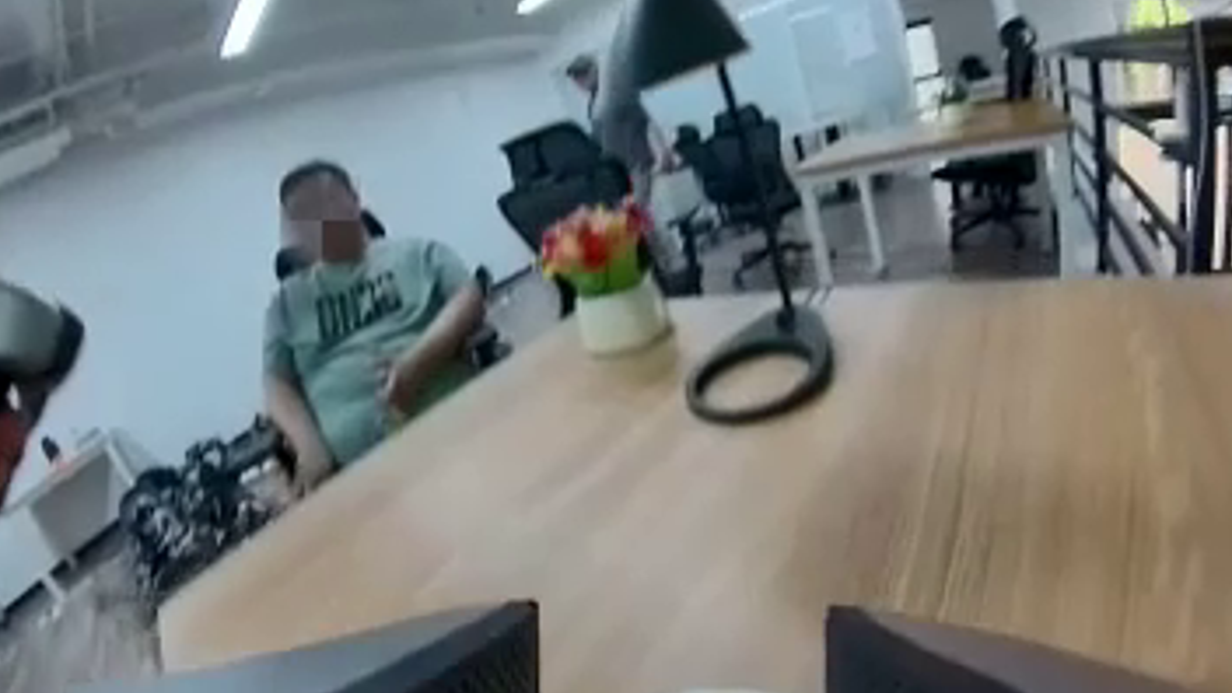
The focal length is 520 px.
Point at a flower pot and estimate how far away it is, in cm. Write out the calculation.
Location: (617, 323)
Edge pixels: (578, 331), (662, 308)
Span in pixels = √((662 - 578)² + (331 - 308)²) = 87 px
Actual span ≈ 12.0 cm
Distance from the camera = focal length × actual span / span in pixels = 520 × 12.0 / 87 = 71.7 cm
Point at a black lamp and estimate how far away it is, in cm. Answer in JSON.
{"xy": [677, 33], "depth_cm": 35.5}
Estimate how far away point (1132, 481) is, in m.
0.25
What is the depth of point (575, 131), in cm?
159.7
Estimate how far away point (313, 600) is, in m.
0.39
